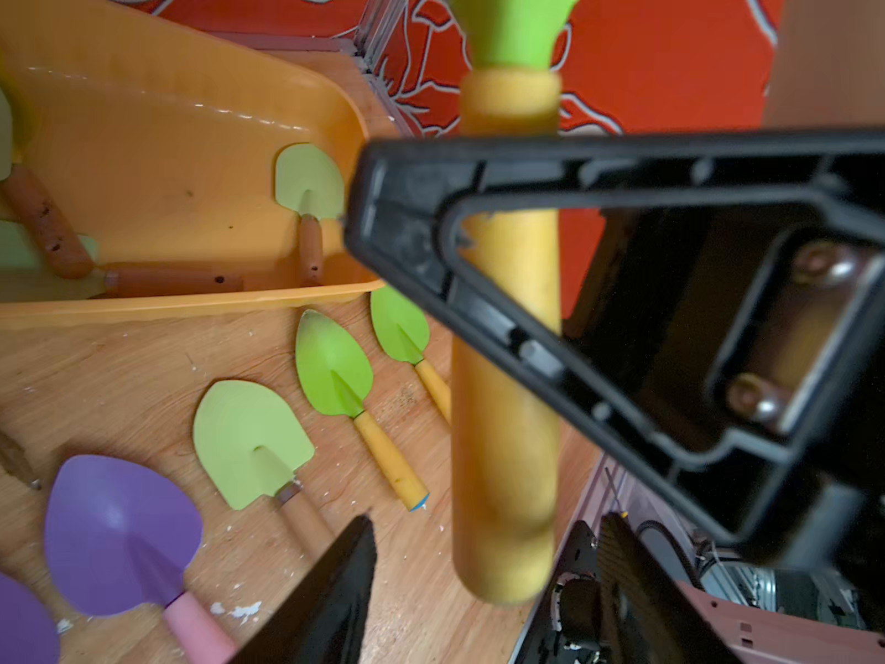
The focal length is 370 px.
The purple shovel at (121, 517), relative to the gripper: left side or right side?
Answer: left
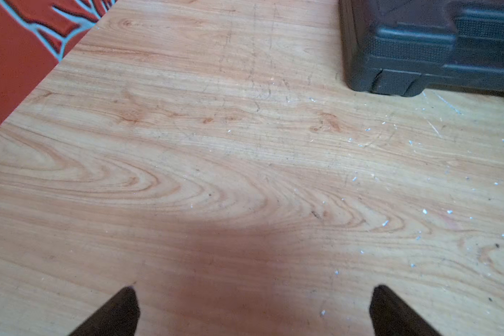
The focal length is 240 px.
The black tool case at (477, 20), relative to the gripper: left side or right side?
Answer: right
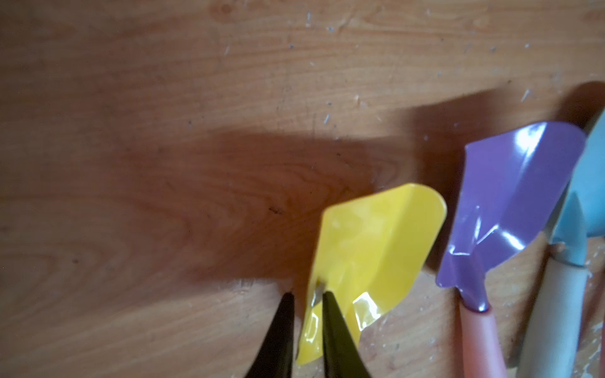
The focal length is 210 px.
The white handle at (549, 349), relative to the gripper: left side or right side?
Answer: right
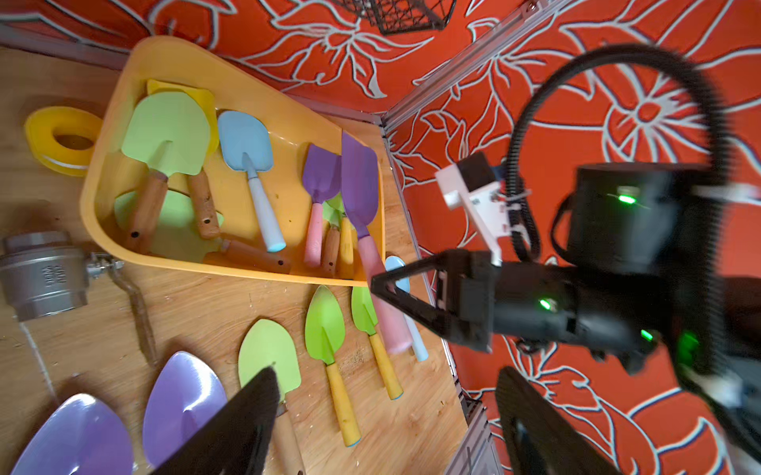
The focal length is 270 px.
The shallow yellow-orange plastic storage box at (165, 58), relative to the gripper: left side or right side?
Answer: left
